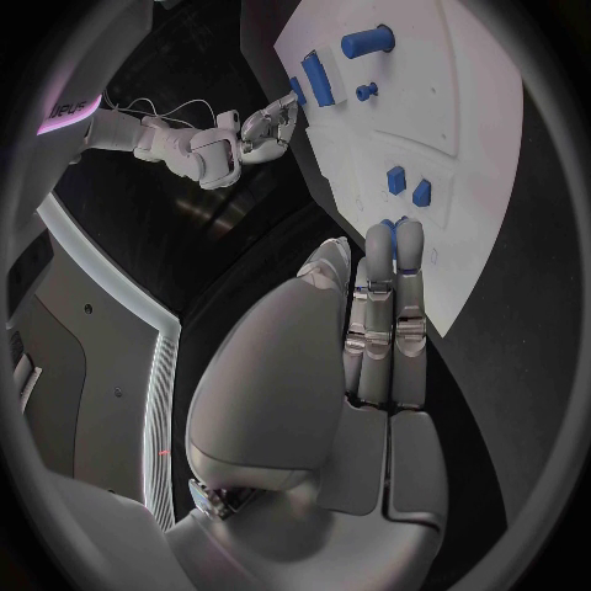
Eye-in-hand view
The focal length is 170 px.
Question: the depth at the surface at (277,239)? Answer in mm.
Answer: 1011

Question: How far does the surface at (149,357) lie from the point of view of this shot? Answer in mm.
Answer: 1054

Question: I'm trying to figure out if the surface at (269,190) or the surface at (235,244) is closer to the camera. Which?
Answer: surface at (269,190)

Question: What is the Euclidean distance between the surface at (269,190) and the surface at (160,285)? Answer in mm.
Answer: 1123

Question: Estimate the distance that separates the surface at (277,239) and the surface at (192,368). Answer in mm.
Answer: 962

